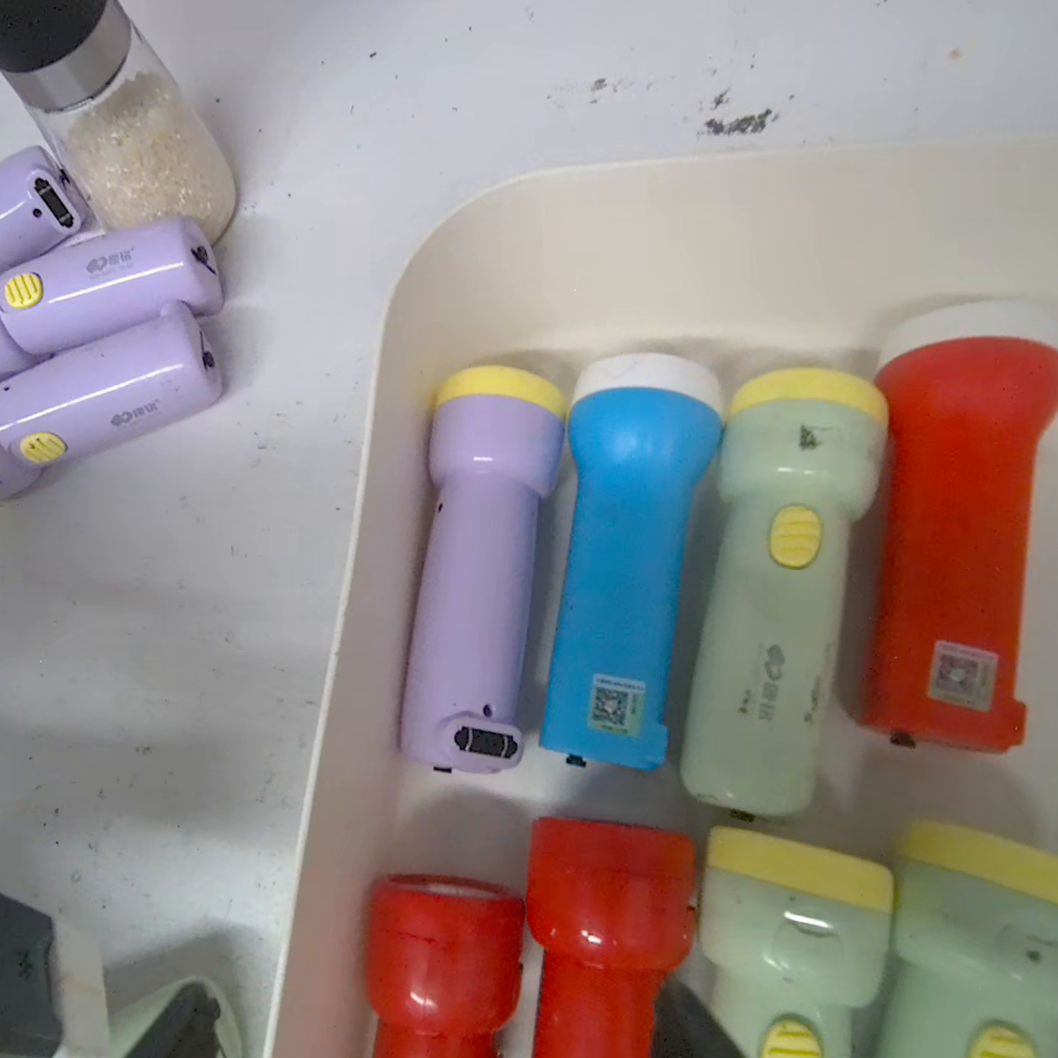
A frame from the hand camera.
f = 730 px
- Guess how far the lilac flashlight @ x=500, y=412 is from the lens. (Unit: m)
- approx. 0.232m
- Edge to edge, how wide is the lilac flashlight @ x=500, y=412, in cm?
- approx. 3.5cm
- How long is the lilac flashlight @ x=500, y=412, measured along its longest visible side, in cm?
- approx. 11.8cm
